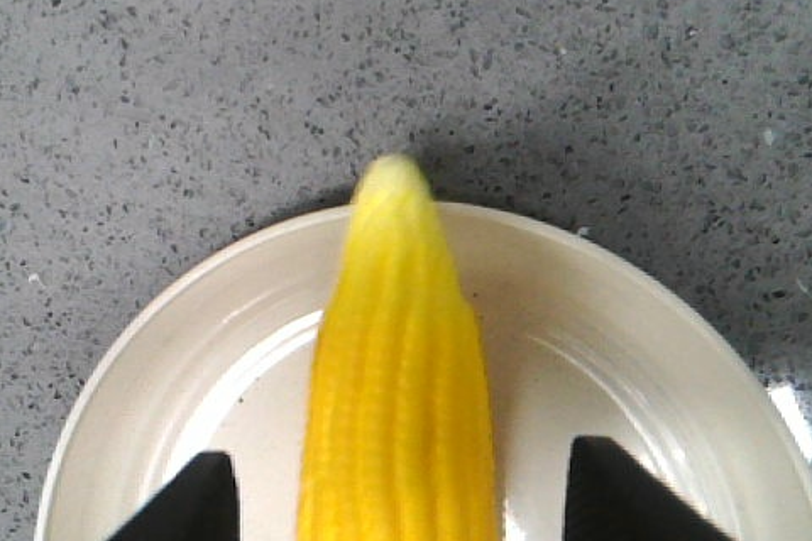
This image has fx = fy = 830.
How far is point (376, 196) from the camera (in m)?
0.189
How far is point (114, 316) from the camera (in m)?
0.244
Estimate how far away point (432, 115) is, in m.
0.226
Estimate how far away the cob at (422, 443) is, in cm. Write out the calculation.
Physical size: about 4.0 cm
Edge pixels: (306, 442), (490, 444)
Size in the image = sqrt((490 - 306)^2 + (444 - 442)^2) = 184 px
Distance from the camera = focal length * physical size / size in the image = 830 * 4.0 / 184 = 18.0 cm
